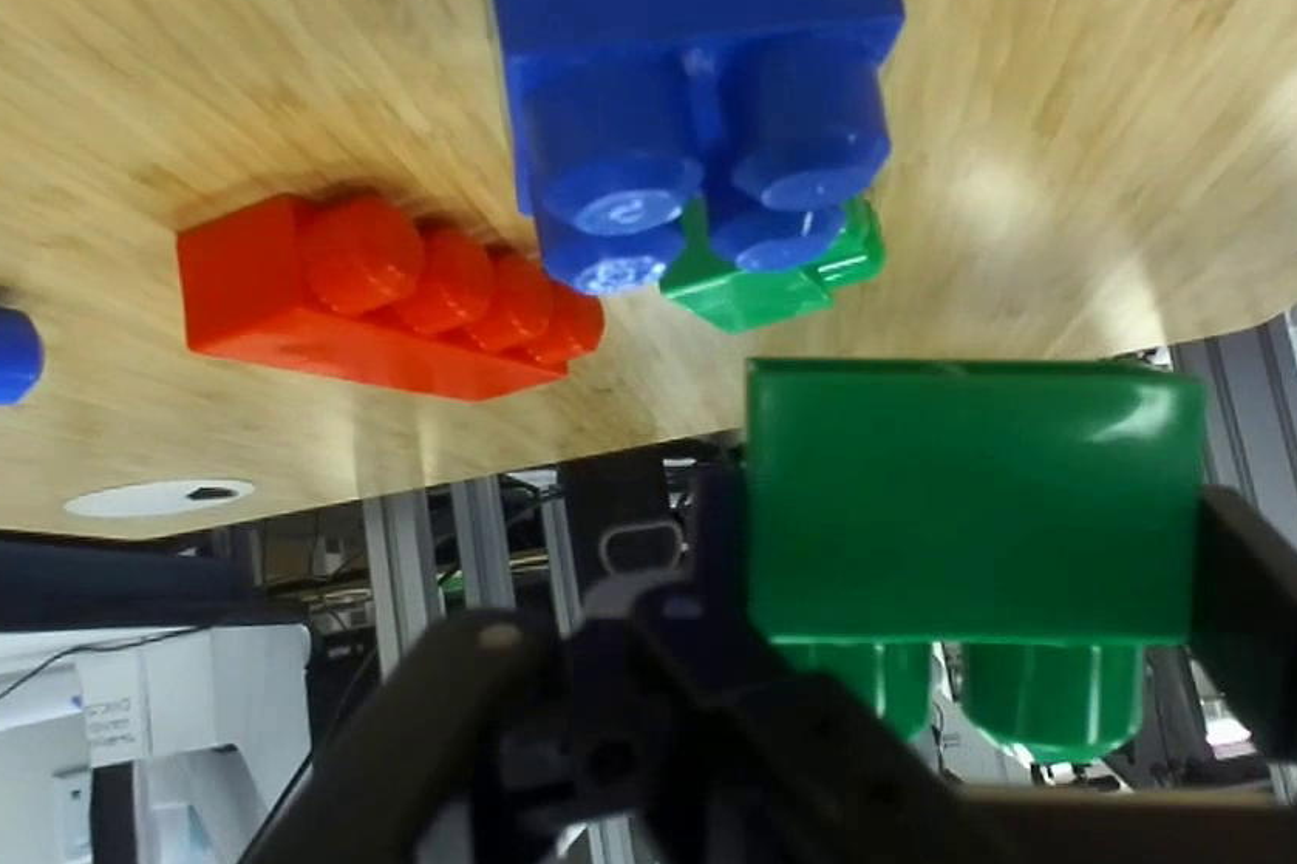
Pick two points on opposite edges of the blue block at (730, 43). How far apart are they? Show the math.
Physical size ≈ 6.2 cm
Opposite edges: (505, 72), (902, 22)
Size in pixels = sqrt((902 - 505)^2 + (72 - 22)^2) = 400 px
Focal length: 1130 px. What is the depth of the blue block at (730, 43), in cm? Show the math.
Distance = focal length * physical size / size in pixels = 1130 * 6.2 / 400 = 17.5 cm
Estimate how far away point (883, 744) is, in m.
0.092
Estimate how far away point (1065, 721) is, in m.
0.158
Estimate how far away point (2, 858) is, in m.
1.323
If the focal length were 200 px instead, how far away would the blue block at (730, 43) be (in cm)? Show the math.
Distance = focal length * physical size / size in pixels = 200 * 6.2 / 400 = 3.1 cm
